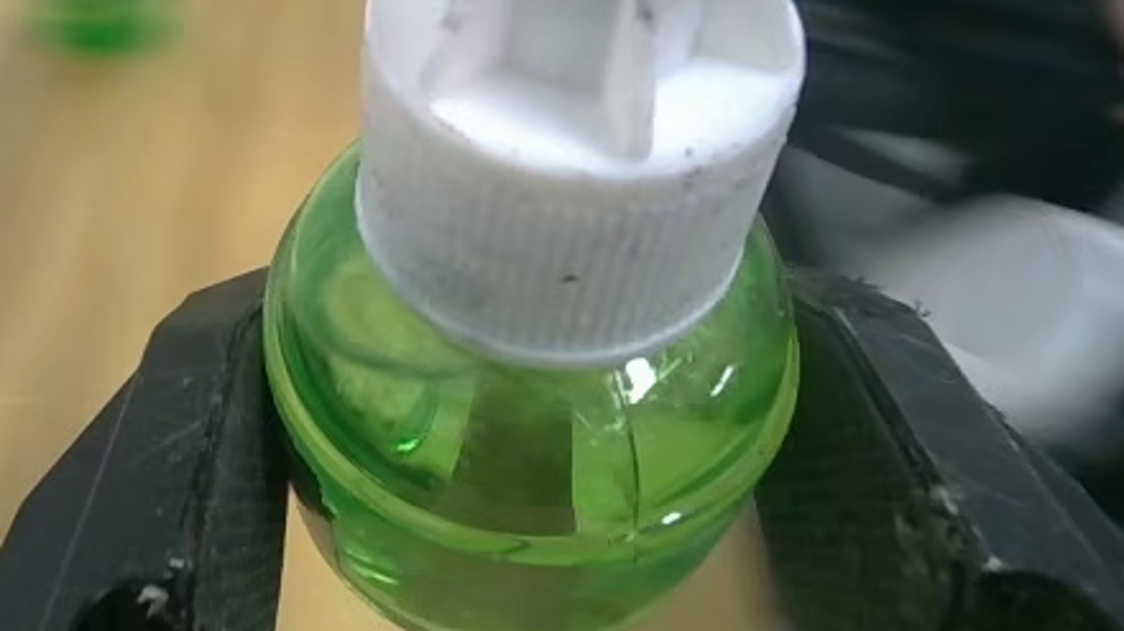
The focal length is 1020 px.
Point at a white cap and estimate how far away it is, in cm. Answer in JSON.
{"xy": [586, 67], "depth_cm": 5.6}
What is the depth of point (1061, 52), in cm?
88.6
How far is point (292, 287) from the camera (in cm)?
7.2
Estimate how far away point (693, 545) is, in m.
0.072
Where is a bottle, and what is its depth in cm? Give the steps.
Position in the image: (535, 346)
Edges: (362, 124), (786, 133)
Span in pixels = √((786 - 362)² + (133 - 124)²) = 424 px
Actual span ≈ 2.5 cm
Depth = focal length × actual span / span in pixels = 1020 × 2.5 / 424 = 6.0 cm
